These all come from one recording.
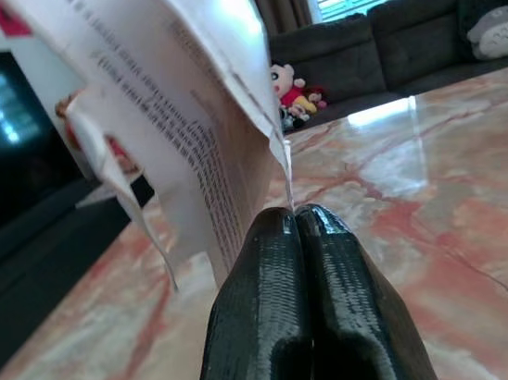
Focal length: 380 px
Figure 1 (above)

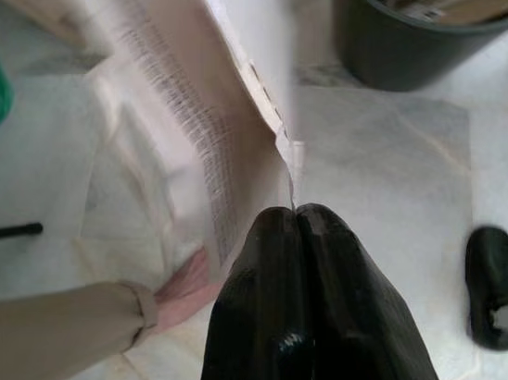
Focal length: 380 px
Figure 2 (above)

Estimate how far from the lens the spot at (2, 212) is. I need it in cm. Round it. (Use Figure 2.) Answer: 82
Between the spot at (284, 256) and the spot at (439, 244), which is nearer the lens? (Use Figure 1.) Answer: spot at (284, 256)
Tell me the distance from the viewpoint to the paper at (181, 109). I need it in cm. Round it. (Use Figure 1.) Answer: 11
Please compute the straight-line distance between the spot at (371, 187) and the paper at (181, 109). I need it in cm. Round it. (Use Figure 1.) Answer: 32
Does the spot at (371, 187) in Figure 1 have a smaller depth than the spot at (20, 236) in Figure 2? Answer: Yes.
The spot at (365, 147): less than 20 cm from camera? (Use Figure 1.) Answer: No.
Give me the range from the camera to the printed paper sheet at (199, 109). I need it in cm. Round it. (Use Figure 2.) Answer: 11
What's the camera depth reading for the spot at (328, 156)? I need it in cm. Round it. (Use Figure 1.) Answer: 53
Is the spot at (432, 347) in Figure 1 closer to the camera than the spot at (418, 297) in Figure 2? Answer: Yes.
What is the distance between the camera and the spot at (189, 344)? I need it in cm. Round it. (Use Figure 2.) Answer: 64
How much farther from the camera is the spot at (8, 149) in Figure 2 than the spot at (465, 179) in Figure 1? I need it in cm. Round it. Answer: 49
